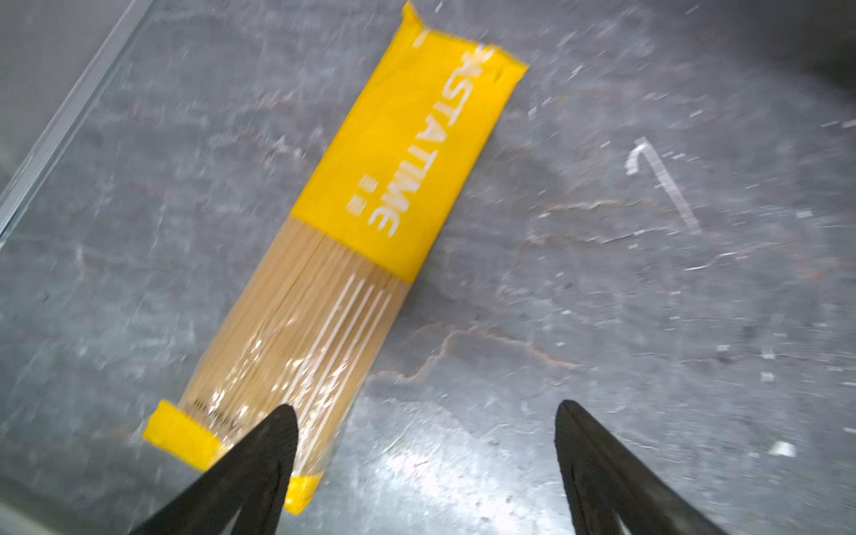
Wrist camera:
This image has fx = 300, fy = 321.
Determine if the end effector, advanced 3 cm along its pointing direction, would still be short of the yellow-ended pack.

Yes

Is the yellow-ended pack rightward of where the gripper currently is?

No

